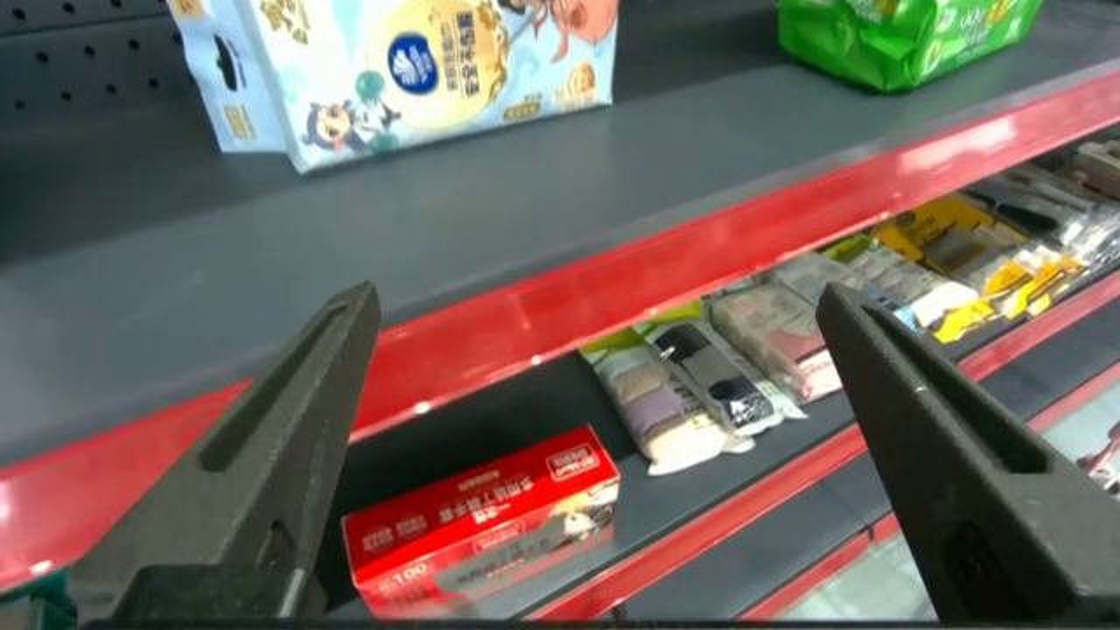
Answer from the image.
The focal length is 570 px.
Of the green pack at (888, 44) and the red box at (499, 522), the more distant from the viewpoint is the red box.
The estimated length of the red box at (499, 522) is 241 mm.
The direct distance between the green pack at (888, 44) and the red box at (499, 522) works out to 474 mm.
